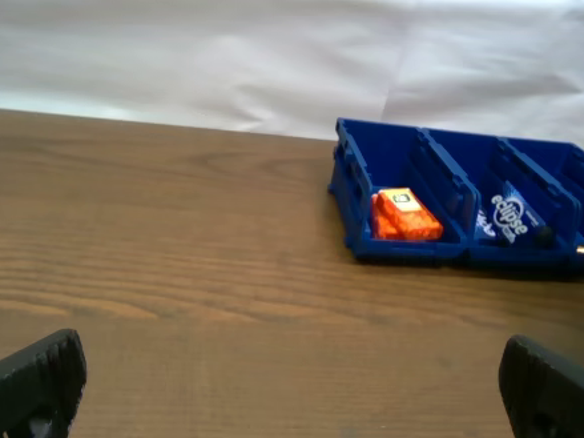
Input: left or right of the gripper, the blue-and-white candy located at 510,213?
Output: Right
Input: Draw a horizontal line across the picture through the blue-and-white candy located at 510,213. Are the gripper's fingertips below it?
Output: Yes
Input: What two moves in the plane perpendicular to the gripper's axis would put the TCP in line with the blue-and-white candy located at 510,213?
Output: Right by 20.1 centimeters, then down by 12.4 centimeters
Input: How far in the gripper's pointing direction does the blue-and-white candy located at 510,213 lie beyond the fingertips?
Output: 31.2 centimeters
